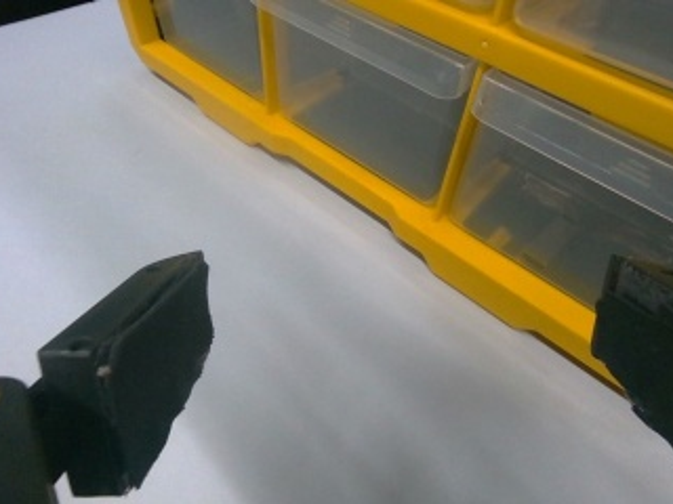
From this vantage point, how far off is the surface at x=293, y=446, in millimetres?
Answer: Around 176 mm
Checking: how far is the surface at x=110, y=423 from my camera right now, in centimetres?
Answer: Around 6 cm
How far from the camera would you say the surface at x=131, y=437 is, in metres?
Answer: Around 0.07 m
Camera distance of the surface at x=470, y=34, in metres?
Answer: Around 0.15 m
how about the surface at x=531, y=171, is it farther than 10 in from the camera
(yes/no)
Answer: No
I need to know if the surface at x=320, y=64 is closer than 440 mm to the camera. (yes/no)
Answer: Yes
